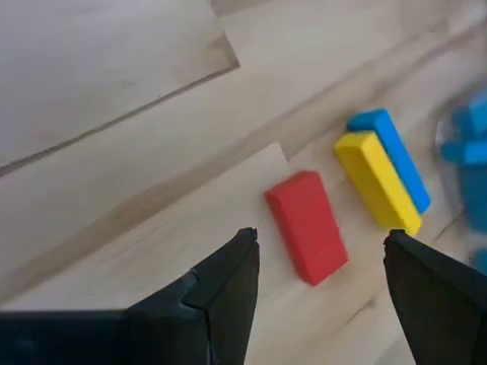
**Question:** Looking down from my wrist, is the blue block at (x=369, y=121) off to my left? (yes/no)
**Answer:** No.

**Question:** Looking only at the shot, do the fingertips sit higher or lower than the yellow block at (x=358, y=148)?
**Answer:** Lower.

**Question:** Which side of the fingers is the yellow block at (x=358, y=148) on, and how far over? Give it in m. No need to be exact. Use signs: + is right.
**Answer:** 0.03

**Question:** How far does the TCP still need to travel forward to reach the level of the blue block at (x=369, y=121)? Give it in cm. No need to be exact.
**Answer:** 10

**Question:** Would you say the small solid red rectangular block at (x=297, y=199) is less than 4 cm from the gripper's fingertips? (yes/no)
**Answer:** No.

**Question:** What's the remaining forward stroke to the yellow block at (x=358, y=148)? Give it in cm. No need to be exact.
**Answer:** 9

